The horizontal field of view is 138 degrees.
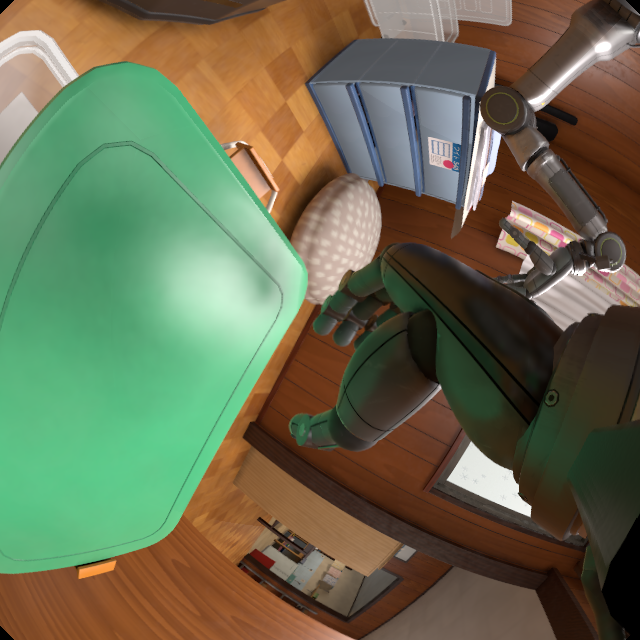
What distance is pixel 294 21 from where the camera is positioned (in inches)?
17.34

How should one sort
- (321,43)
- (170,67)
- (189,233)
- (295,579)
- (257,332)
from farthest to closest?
(295,579) > (321,43) > (170,67) > (257,332) > (189,233)

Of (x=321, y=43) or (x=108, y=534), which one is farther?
(x=321, y=43)

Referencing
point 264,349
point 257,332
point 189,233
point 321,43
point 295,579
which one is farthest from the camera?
point 295,579

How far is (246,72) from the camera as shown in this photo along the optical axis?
47.1cm

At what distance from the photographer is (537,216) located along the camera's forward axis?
0.839 meters

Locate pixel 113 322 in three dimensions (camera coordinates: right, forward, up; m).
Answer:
(-0.106, 0.108, -0.001)

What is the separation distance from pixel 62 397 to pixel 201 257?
0.378 feet

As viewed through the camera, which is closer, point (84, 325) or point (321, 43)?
point (84, 325)

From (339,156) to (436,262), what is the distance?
43.73 inches

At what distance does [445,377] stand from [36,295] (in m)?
0.161

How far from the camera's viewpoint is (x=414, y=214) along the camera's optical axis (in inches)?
51.29

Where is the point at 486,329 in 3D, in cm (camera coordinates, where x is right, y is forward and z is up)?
(4.5, 6.2, -0.3)

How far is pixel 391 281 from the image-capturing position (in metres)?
0.117

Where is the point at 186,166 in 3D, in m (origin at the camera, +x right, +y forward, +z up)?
(-0.067, 0.107, 0.077)

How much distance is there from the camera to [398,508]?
1.009 m

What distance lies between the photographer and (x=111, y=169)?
76 millimetres

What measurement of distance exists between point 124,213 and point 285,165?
0.826 m

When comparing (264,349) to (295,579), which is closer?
(264,349)

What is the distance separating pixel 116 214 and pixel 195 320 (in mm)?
86

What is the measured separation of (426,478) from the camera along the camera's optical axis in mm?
1005

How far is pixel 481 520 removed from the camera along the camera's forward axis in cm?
84.5

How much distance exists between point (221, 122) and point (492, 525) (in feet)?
6.098
